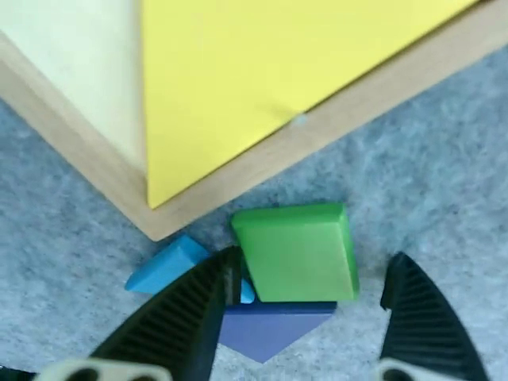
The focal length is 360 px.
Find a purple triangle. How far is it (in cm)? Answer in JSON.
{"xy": [258, 329], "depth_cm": 13.1}
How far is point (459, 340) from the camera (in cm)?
8.2
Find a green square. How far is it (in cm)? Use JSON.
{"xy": [297, 248], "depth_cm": 10.8}
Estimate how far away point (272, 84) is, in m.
0.082
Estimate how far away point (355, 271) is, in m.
0.115
